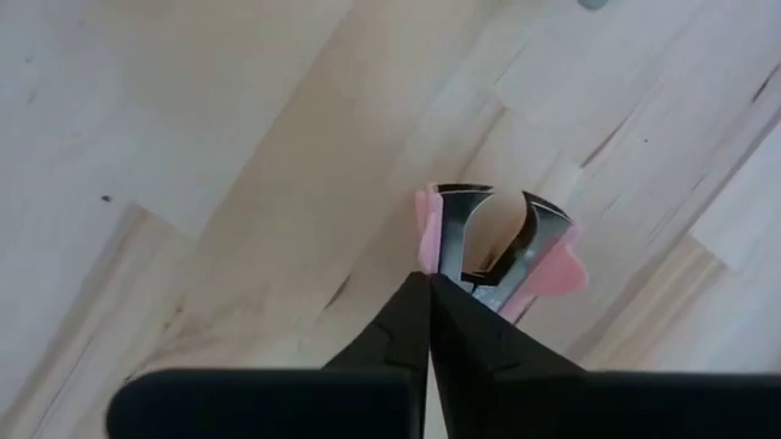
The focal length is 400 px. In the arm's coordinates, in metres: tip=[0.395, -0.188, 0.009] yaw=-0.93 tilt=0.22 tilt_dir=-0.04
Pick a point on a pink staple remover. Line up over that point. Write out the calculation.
Pink staple remover: at (538, 268)
Going straight down, the gripper lands at: (417, 272)
Offset right in the picture ≈ 0.035 m
Offset up in the picture ≈ 0.003 m
Picture right, in the arm's axes = (cos(yaw), sin(yaw)) = (cos(-0.93), sin(-0.93)) = (0.598, -0.802)
Picture up, in the arm's axes = (-sin(yaw), cos(yaw)) = (0.802, 0.598)
Move = offset right × picture right + offset up × picture up = 0.035 × (0.598, -0.802) + 0.003 × (0.802, 0.598) = (0.023, -0.026) m
New position = tip + move = (0.395, -0.188) + (0.023, -0.026) = (0.418, -0.214) m
Length of the move = √(0.023² + (-0.026)²) = 0.035 m
Lined up already (within 0.02 m)? 0.035 ≥ 0.02, so no
